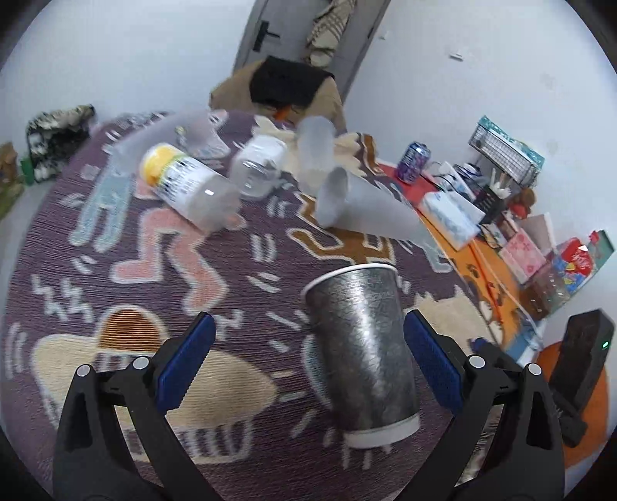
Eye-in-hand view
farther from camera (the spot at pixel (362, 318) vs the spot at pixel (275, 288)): spot at pixel (275, 288)
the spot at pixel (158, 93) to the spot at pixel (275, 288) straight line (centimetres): 171
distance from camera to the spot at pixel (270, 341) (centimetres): 20
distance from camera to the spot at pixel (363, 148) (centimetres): 56
